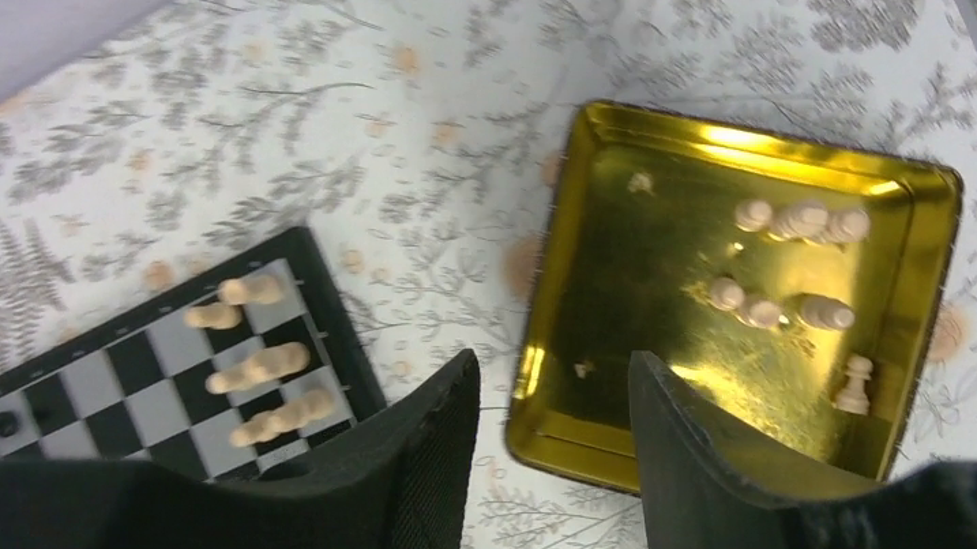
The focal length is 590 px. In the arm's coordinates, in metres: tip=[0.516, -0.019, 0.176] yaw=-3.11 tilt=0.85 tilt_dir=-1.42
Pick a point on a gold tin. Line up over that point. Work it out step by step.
Gold tin: pixel (662, 169)
Spot straight below the gripper: (603, 318)
Offset right in the picture ≈ 0.031 m
Offset up in the picture ≈ 0.077 m
Picture right, in the arm's axes = (cos(yaw), sin(yaw)) = (cos(-3.11), sin(-3.11)) = (-1.000, -0.032)
Picture up, in the arm's axes = (-sin(yaw), cos(yaw)) = (0.032, -1.000)
Move = offset right × picture right + offset up × picture up = 0.031 × (-1.000, -0.032) + 0.077 × (0.032, -1.000) = (-0.029, -0.078) m
Goal = tip + move = (0.516, -0.019) + (-0.029, -0.078) = (0.487, -0.097) m
Distance to move = √((-0.029)² + (-0.078)²) = 0.083 m
Lined up to begin with (within 0.02 m)? 0.083 ≥ 0.02, so no
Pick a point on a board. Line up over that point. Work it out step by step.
Board: pixel (109, 398)
Spot straight below the gripper: (603, 318)
Offset right in the picture ≈ -0.289 m
Offset up in the picture ≈ -0.047 m
Picture right, in the arm's axes = (cos(yaw), sin(yaw)) = (cos(-3.11), sin(-3.11)) = (-1.000, -0.032)
Picture up, in the arm's axes = (-sin(yaw), cos(yaw)) = (0.032, -1.000)
Move = offset right × picture right + offset up × picture up = -0.289 × (-1.000, -0.032) + (-0.047) × (0.032, -1.000) = (0.287, 0.056) m
Goal = tip + move = (0.516, -0.019) + (0.287, 0.056) = (0.803, 0.037) m
Distance to move = √(0.287² + 0.056²) = 0.292 m
Lined up to begin with (within 0.02 m)? 0.292 ≥ 0.02, so no
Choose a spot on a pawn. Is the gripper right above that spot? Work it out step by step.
Pawn: pixel (852, 401)
Spot straight below the gripper: (603, 318)
Offset right in the picture ≈ 0.122 m
Offset up in the picture ≈ -0.039 m
Picture right, in the arm's axes = (cos(yaw), sin(yaw)) = (cos(-3.11), sin(-3.11)) = (-1.000, -0.032)
Picture up, in the arm's axes = (-sin(yaw), cos(yaw)) = (0.032, -1.000)
Move = offset right × picture right + offset up × picture up = 0.122 × (-1.000, -0.032) + (-0.039) × (0.032, -1.000) = (-0.123, 0.035) m
Goal = tip + move = (0.516, -0.019) + (-0.123, 0.035) = (0.393, 0.016) m
Distance to move = √((-0.123)² + 0.035²) = 0.128 m
Lined up (within 0.02 m)? 0.128 ≥ 0.02, so no
